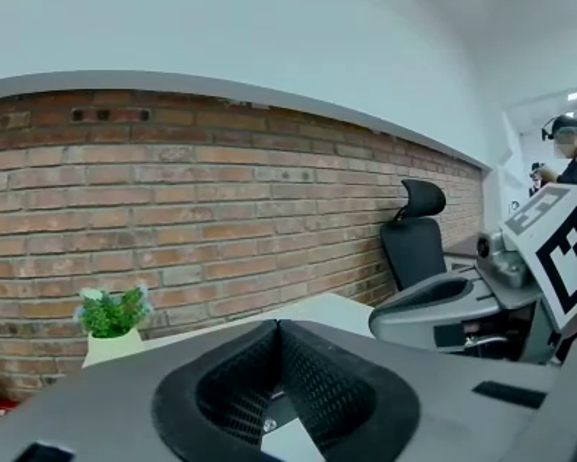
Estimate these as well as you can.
**Guess how far point <284, 140> is from the lens. Report lengths in metres. Leave out the unit.**
0.753

**Guess how far point <397, 54> is from the lens. Report lengths in metres. Leave out the unit.**
0.922

**Guess how far point <446, 171> is from the lens. Report lengths in metres. Leave out the unit.**
1.486

